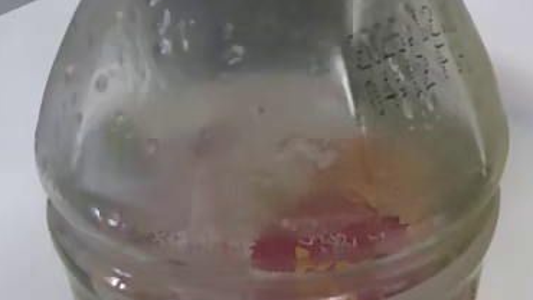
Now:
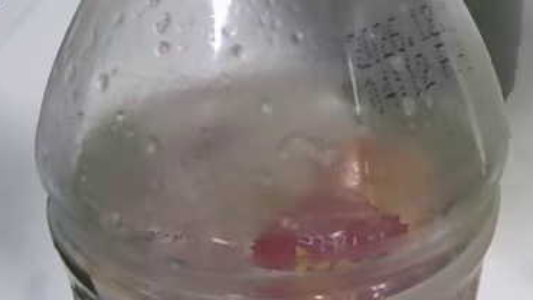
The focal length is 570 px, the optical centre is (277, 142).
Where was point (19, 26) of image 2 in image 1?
out of view
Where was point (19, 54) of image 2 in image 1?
out of view
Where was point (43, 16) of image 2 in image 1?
out of view
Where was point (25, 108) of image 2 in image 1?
out of view
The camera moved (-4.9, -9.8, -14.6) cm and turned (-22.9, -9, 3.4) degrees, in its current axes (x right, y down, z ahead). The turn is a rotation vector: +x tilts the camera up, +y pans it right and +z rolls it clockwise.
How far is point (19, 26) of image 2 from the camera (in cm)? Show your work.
Same point in image 1: out of view, so can't triangulate
Depth by eye ≈ 76.7 cm
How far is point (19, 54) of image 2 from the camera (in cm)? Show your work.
Same point in image 1: out of view, so can't triangulate
Depth by eye ≈ 72.9 cm
